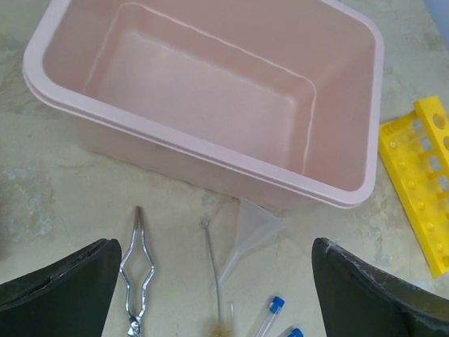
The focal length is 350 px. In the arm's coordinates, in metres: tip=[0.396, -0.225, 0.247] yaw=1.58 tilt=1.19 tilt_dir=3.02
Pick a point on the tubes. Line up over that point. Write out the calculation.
Tubes: at (262, 327)
Going straight down, the gripper lands at: (151, 282)
Offset right in the picture ≈ 0.126 m
Offset up in the picture ≈ -0.044 m
Picture right, in the arm's axes = (cos(yaw), sin(yaw)) = (cos(1.58), sin(1.58)) = (-0.009, 1.000)
Picture up, in the arm's axes = (-sin(yaw), cos(yaw)) = (-1.000, -0.009)
Move = offset right × picture right + offset up × picture up = 0.126 × (-0.009, 1.000) + (-0.044) × (-1.000, -0.009) = (0.043, 0.126) m
Target = tip + move = (0.396, -0.225) + (0.043, 0.126) = (0.439, -0.099) m
Distance to move = √(0.043² + 0.126²) = 0.133 m
Already lined up (within 0.02 m)? 0.133 ≥ 0.02, so no
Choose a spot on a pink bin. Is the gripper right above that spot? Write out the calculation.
Pink bin: at (208, 157)
Going straight down, the gripper lands at: (151, 282)
Offset right in the picture ≈ 0.019 m
Offset up in the picture ≈ 0.082 m
Picture right, in the arm's axes = (cos(yaw), sin(yaw)) = (cos(1.58), sin(1.58)) = (-0.009, 1.000)
Picture up, in the arm's axes = (-sin(yaw), cos(yaw)) = (-1.000, -0.009)
Move = offset right × picture right + offset up × picture up = 0.019 × (-0.009, 1.000) + 0.082 × (-1.000, -0.009) = (-0.082, 0.018) m
Target = tip + move = (0.396, -0.225) + (-0.082, 0.018) = (0.314, -0.207) m
Distance to move = √((-0.082)² + 0.018²) = 0.084 m
Lined up (within 0.02 m)? 0.084 ≥ 0.02, so no
